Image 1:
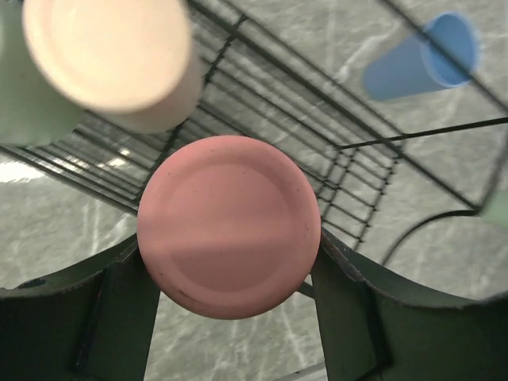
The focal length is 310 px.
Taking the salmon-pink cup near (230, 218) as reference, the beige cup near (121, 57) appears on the left side in the photo.
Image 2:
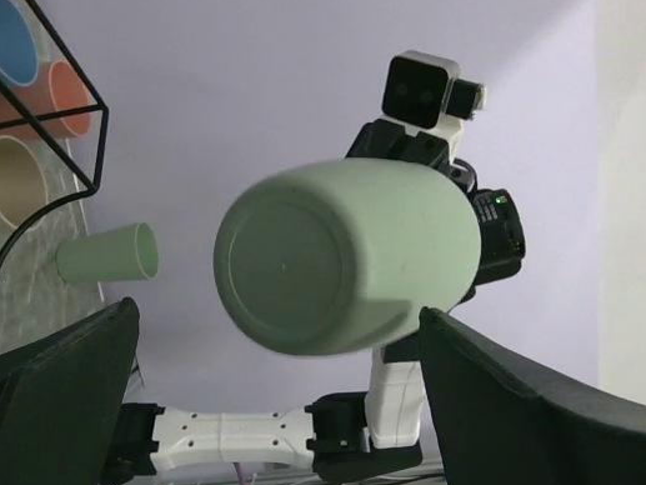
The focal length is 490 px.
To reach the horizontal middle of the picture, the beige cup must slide right.
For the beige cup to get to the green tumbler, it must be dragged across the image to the right.
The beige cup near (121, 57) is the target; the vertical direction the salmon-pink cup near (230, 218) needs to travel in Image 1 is up.
